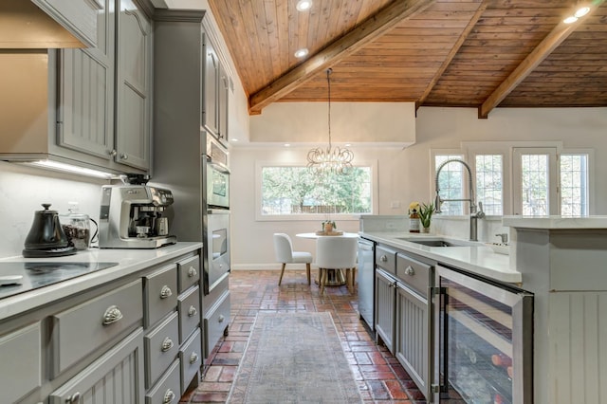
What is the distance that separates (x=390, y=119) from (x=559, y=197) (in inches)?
141

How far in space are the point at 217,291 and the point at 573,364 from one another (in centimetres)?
204

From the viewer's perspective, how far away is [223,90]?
2.79 m

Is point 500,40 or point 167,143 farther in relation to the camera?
point 500,40

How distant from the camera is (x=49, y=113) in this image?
4.05ft

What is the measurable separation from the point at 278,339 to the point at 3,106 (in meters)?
2.32

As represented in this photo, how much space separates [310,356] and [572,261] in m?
1.91

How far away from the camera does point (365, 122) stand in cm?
555

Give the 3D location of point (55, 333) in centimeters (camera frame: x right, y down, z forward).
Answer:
(-65, 35, 83)

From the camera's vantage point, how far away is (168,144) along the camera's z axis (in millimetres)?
2066

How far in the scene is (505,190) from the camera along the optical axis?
5973 millimetres

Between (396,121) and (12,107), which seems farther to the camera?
(396,121)

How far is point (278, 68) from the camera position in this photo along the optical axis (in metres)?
4.58

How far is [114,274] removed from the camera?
1.07m

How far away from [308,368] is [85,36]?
2.18 metres

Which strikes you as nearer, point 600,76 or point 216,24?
point 216,24

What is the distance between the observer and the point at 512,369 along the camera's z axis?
1034 millimetres

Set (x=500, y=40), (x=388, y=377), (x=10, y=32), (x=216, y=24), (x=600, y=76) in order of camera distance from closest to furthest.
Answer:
1. (x=10, y=32)
2. (x=388, y=377)
3. (x=216, y=24)
4. (x=500, y=40)
5. (x=600, y=76)

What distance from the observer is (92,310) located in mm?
976

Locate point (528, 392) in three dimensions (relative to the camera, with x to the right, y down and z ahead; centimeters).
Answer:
(69, 58, 96)

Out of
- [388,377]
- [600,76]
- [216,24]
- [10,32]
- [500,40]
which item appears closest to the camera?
[10,32]

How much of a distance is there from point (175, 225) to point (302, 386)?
129 centimetres

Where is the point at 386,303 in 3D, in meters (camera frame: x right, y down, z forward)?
(0.60, 0.74, 2.29)
